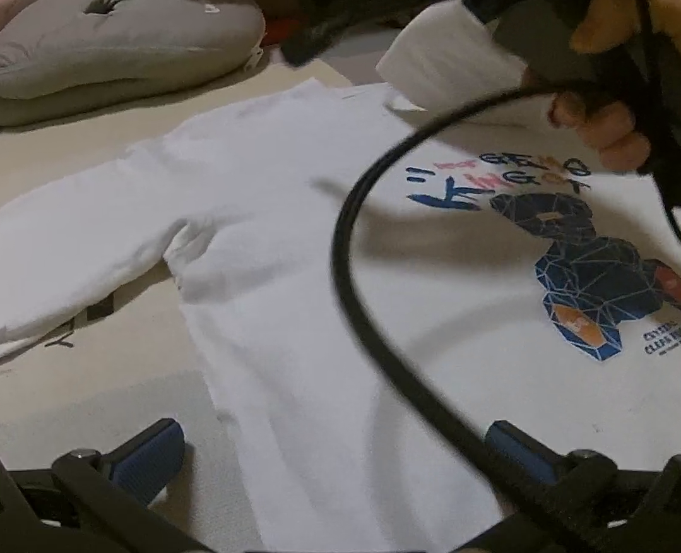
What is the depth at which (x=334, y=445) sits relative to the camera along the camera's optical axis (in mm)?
147

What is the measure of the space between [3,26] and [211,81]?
380 millimetres

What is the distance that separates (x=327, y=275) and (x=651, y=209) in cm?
22.9

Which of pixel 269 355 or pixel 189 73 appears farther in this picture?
pixel 189 73

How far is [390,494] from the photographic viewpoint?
0.441ft

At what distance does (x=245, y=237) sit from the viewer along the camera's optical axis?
23.0cm

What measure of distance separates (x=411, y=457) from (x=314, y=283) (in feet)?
0.30

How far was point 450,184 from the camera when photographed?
27.1cm

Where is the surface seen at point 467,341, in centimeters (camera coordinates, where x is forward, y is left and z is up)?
(18.2, -5.1, -2.6)

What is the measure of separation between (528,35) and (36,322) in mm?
244

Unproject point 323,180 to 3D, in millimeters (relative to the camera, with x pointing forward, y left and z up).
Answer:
(271, 10, 56)

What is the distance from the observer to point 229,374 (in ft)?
0.55

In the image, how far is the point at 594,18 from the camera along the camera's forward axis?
5.19 inches

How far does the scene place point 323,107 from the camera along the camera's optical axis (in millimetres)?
351

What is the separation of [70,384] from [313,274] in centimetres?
11.6

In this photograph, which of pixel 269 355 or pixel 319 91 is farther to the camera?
pixel 319 91

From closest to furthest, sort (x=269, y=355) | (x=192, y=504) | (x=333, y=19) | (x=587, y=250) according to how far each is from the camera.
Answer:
(x=192, y=504), (x=333, y=19), (x=269, y=355), (x=587, y=250)

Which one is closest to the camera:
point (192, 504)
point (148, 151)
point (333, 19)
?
point (192, 504)

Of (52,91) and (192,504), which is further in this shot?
(52,91)

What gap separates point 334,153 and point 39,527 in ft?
0.89

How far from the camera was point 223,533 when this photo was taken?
125 millimetres

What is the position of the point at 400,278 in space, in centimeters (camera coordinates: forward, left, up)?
(21.0, -2.7, -0.1)

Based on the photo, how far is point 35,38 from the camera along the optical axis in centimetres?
34.2
